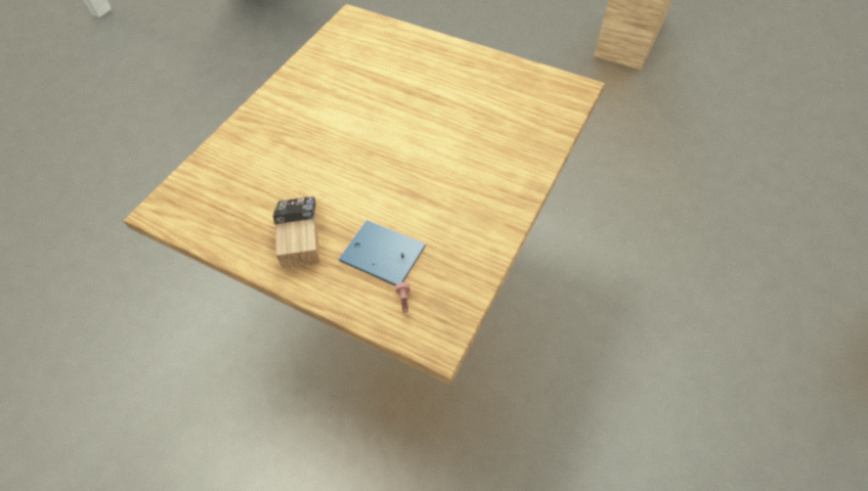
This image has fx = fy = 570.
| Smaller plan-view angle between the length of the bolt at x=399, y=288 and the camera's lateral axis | 83° |
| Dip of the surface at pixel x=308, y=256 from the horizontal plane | 89° |
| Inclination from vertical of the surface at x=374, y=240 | 90° |
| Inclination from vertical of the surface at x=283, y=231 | 90° |
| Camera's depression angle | 55° |
